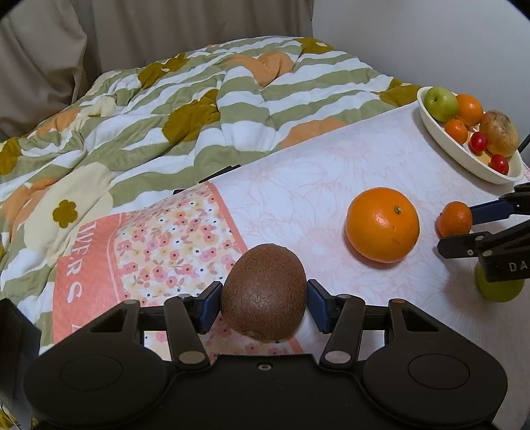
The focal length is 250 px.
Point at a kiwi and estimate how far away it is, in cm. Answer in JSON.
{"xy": [264, 293], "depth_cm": 13.1}
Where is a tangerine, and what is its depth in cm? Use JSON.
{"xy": [381, 220], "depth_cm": 15.3}
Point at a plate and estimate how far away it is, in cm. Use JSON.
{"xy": [460, 152], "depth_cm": 20.7}
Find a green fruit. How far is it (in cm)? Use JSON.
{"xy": [440, 102], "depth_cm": 24.0}
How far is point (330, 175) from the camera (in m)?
0.226
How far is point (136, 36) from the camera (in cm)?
76.6
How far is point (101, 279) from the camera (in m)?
0.176
